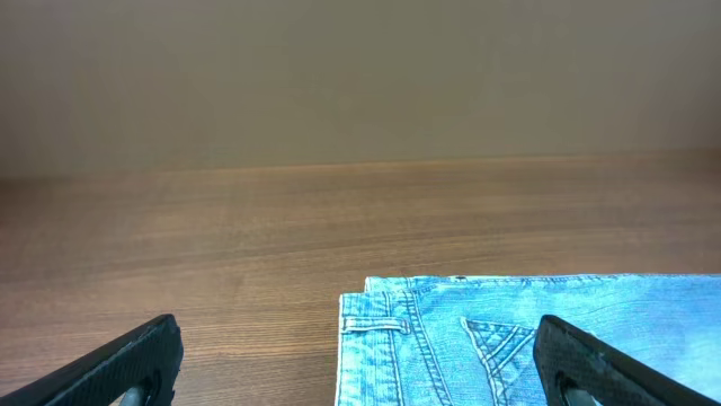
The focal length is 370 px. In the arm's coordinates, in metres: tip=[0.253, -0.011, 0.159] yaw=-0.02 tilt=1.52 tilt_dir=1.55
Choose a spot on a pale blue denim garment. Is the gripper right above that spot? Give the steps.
Pale blue denim garment: pixel (436, 343)
Where the gripper would land: below the picture
Error right in the picture ≈ 0.056 m
Error up in the picture ≈ 0.116 m
Picture right, in the arm's axes = (cos(yaw), sin(yaw)) = (cos(-0.02), sin(-0.02)) = (1.000, -0.020)
Picture up, in the arm's axes = (-sin(yaw), cos(yaw)) = (0.020, 1.000)
Move = error right * picture right + error up * picture up = 0.056 * (1.000, -0.020) + 0.116 * (0.020, 1.000) = (0.058, 0.115) m
New position = tip + move = (0.253, -0.011) + (0.058, 0.115) = (0.311, 0.104) m
Distance to move = sqrt(0.058^2 + 0.115^2) = 0.129 m
Lined up (within 0.02 m)? 0.129 >= 0.02, so no
